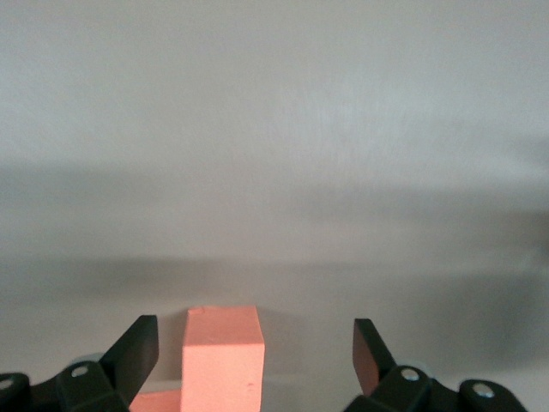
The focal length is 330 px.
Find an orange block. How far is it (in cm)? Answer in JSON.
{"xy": [224, 343], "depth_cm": 24.3}
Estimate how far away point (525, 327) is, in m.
0.369
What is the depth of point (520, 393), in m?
0.384
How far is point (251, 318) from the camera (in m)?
0.287
